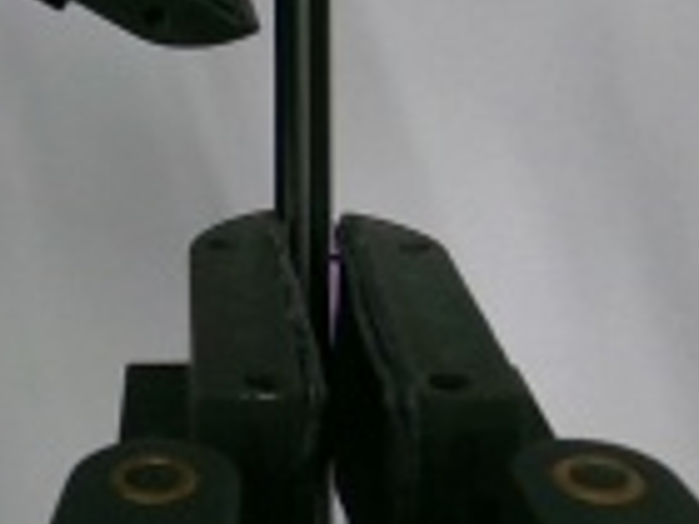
* **depth at the spot at pixel column 232, row 142 (inches):** 7.7
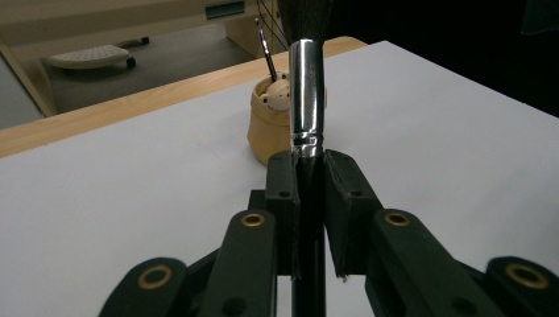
* **depth at the spot at pixel column 542, row 126 (inches):** 15.3
